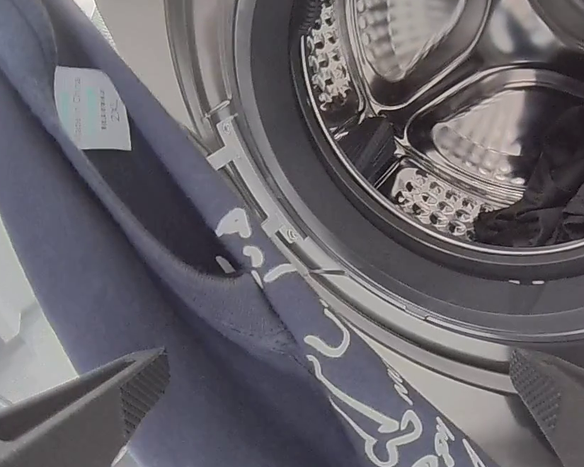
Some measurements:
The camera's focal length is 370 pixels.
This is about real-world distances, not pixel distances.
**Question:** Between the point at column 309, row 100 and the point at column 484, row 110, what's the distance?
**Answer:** Just about 0.258 m.

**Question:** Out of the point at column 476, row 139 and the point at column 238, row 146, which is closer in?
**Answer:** Closer: the point at column 238, row 146

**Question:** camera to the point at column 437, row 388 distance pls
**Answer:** 0.336 m, roughly.

